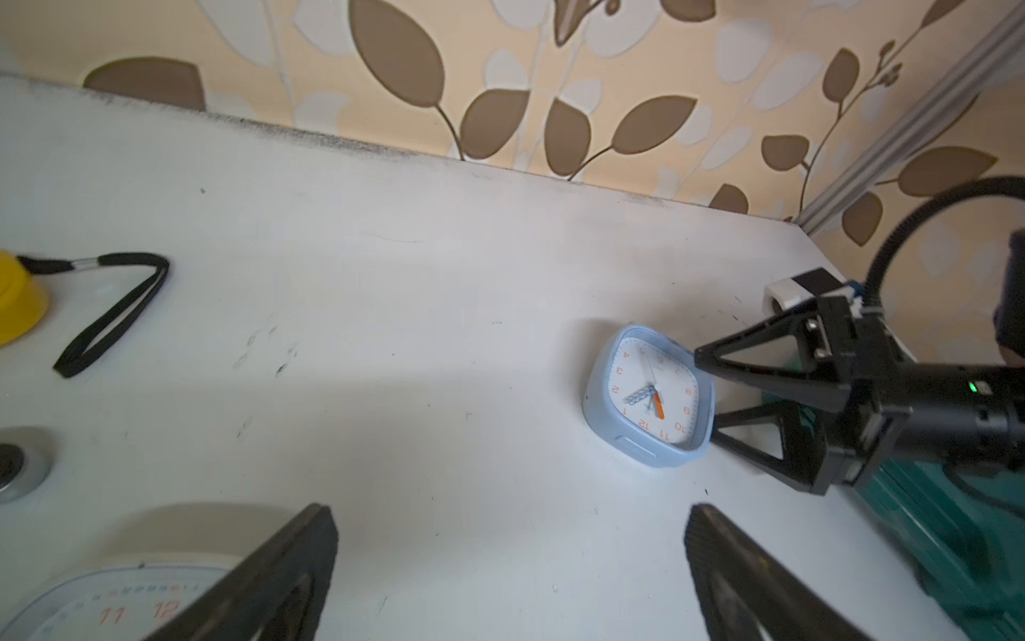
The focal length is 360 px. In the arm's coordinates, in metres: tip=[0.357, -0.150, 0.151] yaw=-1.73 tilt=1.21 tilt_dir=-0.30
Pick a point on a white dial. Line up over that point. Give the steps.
White dial: at (110, 594)
Going straight down, the gripper lands at: (424, 588)
Error right in the picture ≈ -0.125 m
Error up in the picture ≈ -0.008 m
Picture right, in the arm's axes = (cos(yaw), sin(yaw)) = (cos(-1.73), sin(-1.73)) = (-0.159, -0.987)
Picture up, in the arm's axes = (-sin(yaw), cos(yaw)) = (0.987, -0.159)
Move = error right * picture right + error up * picture up = -0.125 * (-0.159, -0.987) + (-0.008) * (0.987, -0.159) = (0.012, 0.125) m
Target = tip + move = (0.357, -0.150) + (0.012, 0.125) = (0.369, -0.025) m
Distance to move = sqrt(0.012^2 + 0.125^2) = 0.126 m
Lined up before moving (within 0.02 m)? 0.126 >= 0.02, so no
